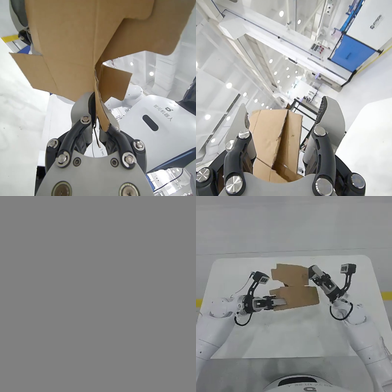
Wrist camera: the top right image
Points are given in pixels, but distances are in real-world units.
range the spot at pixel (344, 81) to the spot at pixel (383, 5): 2.38 m
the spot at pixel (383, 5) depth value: 2.32 m
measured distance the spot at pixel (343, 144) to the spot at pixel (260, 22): 3.58 m
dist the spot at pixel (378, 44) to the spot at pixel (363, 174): 3.55 m
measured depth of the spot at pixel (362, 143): 0.49 m
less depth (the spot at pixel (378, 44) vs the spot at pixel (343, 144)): the spot at pixel (343, 144)
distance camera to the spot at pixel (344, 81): 4.38 m
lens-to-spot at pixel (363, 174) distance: 0.38 m
